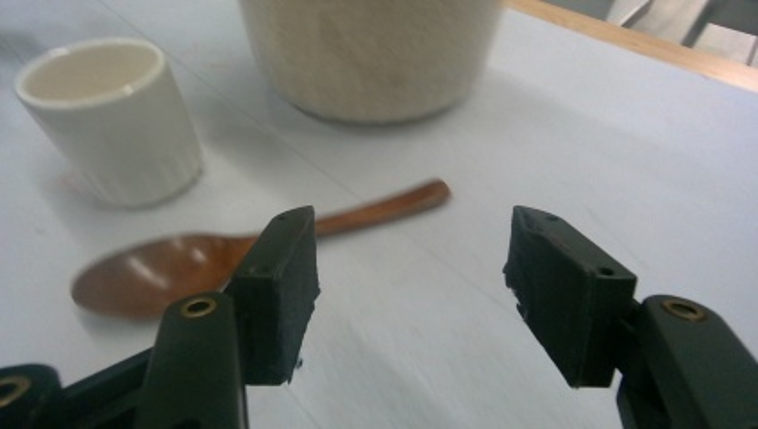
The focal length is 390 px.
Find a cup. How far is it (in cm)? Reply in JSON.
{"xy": [101, 117], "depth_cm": 17.0}
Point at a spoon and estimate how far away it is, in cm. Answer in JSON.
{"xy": [174, 267], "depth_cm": 18.3}
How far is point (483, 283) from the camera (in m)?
0.189
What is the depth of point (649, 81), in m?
0.315
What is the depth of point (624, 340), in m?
0.069
